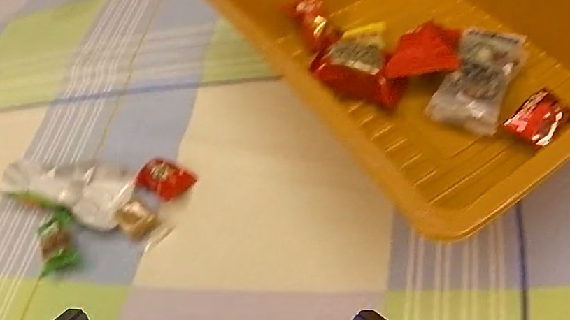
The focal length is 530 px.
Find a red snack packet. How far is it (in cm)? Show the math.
Position in the image: (161, 175)
Opposite edges: (142, 167), (186, 191)
Apparent size = √((186 - 142)² + (191 - 167)²) = 50 px
Actual size ≈ 3.3 cm
Depth = focal length × actual size / apparent size = 530 × 3.3 / 50 = 35.0 cm
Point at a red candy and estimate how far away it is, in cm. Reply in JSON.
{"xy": [429, 49], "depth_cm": 30.7}
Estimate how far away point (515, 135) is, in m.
0.282
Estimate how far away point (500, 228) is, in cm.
25.5
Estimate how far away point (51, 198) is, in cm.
34.7
